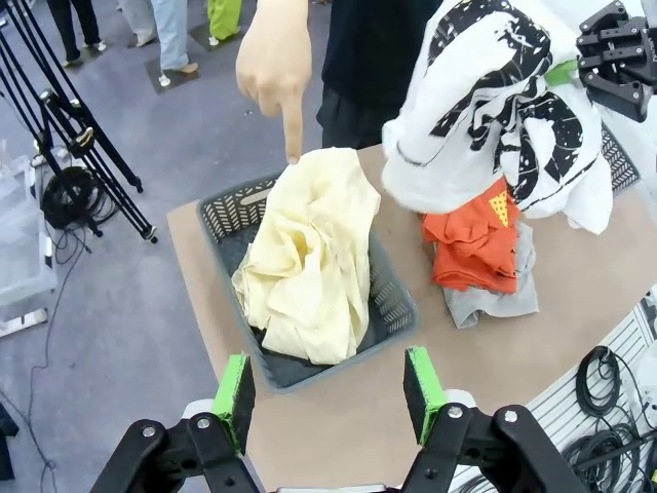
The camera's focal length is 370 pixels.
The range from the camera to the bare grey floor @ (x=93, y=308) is 1.39 m.
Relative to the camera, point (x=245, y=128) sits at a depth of 1.83 m.
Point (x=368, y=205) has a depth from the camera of 0.54 m.
